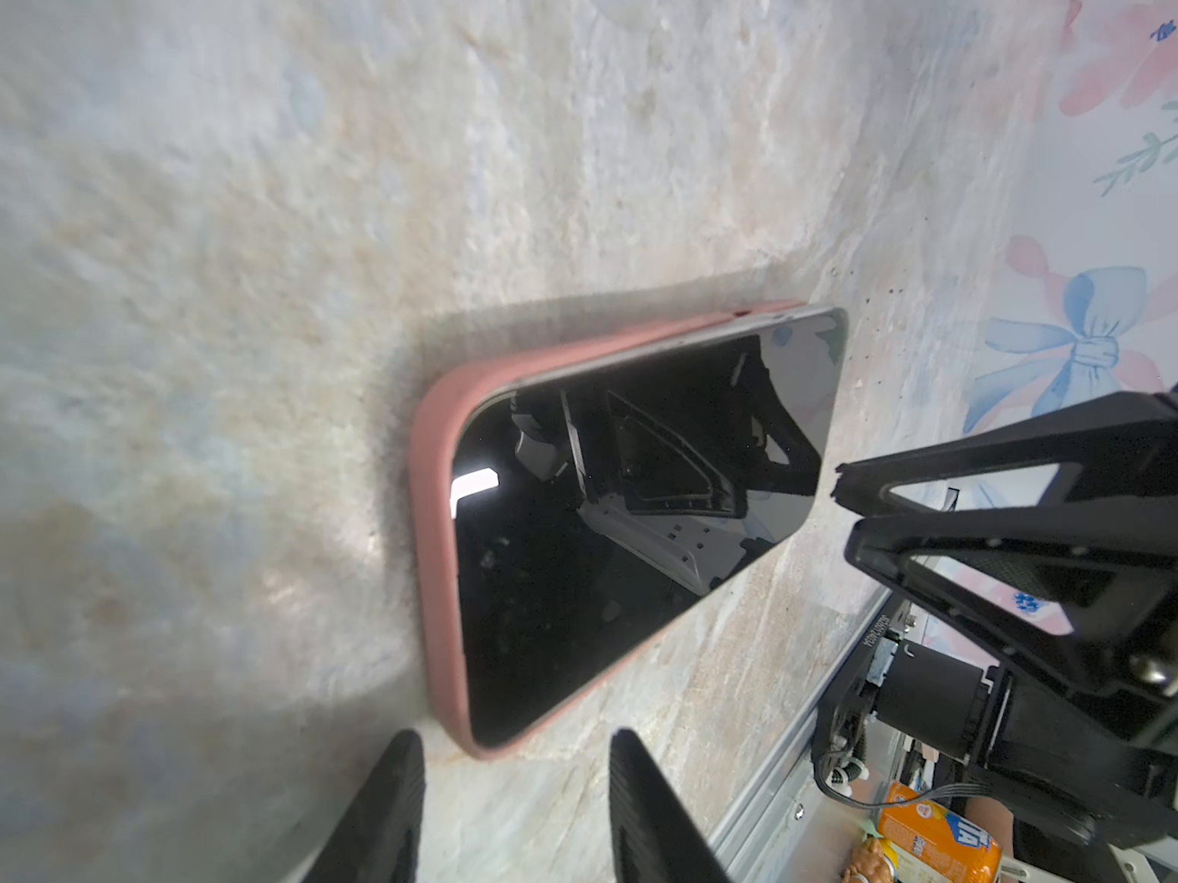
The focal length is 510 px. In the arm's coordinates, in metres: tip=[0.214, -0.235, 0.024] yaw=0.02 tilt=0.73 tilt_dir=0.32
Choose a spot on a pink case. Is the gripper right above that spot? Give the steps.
Pink case: pixel (445, 411)
Spot straight below the gripper: (495, 744)
Offset right in the image ≈ -0.009 m
Offset up in the image ≈ 0.060 m
Image right, in the arm's axes = (cos(yaw), sin(yaw)) = (cos(0.02), sin(0.02)) = (1.000, 0.020)
Image up, in the arm's axes = (-sin(yaw), cos(yaw)) = (-0.020, 1.000)
Move = offset right · image right + offset up · image up = -0.009 · (1.000, 0.020) + 0.060 · (-0.020, 1.000) = (-0.010, 0.060) m
Target = tip + move = (0.214, -0.235) + (-0.010, 0.060) = (0.204, -0.175) m
Length of the move = √((-0.010)² + 0.060²) = 0.061 m
Lined up (within 0.02 m)? 0.061 ≥ 0.02, so no
